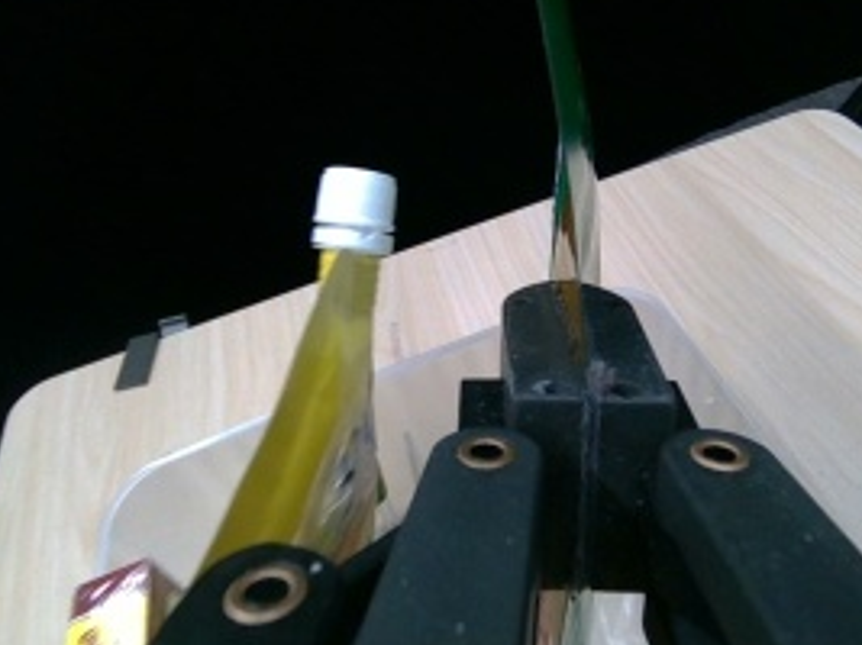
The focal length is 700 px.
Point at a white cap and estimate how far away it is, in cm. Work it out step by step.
Position in the image: (353, 208)
Opposite edges: (350, 248), (362, 169)
Span in the image = √((362 − 350)² + (248 − 169)²) = 80 px
Real span ≈ 2.2 cm
Depth = focal length × real span ÷ span in the image = 700 × 2.2 ÷ 80 = 19.3 cm
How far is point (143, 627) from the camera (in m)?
0.19
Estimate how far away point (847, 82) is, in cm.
128.7
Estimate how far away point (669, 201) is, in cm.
46.7
